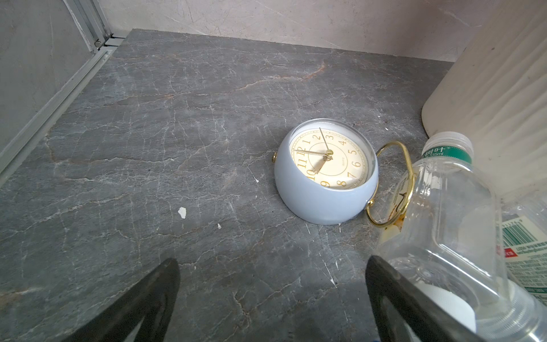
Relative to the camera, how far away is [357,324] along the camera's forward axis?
0.444ft

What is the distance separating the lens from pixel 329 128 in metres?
0.17

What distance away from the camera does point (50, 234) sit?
0.472 feet

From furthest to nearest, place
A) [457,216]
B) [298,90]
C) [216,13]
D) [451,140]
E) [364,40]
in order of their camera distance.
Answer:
[364,40]
[216,13]
[298,90]
[451,140]
[457,216]

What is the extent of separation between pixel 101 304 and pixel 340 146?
20.2 cm

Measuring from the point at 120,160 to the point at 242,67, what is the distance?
8.39 inches

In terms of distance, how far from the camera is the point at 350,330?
13.3 cm

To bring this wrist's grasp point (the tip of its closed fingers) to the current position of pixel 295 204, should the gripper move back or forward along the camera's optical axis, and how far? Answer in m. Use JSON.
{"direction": "forward", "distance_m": 0.060}

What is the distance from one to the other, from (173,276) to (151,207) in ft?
0.31

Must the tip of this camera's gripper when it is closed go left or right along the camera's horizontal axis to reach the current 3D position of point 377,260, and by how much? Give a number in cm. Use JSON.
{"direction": "right", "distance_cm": 4.8}

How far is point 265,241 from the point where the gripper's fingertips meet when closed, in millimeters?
67

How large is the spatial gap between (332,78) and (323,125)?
0.18m

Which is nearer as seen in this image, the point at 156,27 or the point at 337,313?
the point at 337,313

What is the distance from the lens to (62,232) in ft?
0.48

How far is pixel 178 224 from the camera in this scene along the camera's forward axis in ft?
0.52

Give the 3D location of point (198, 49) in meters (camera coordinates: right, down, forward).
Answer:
(-0.128, -0.179, 0.324)

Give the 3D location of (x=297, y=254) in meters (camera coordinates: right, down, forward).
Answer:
(0.019, 0.071, 0.157)

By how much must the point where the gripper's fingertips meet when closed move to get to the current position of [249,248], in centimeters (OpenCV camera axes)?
(-1.8, 1.5, 6.1)

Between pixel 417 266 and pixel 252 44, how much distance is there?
38.1 centimetres

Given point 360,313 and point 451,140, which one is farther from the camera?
point 451,140

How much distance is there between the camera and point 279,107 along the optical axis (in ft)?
0.86

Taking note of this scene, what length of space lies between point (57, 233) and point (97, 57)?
12.35 inches

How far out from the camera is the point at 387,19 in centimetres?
38.3

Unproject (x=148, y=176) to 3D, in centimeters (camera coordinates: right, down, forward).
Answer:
(-11.8, 1.3, 18.1)

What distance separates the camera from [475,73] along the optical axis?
0.21 meters

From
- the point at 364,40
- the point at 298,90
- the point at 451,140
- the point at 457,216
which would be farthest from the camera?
the point at 364,40
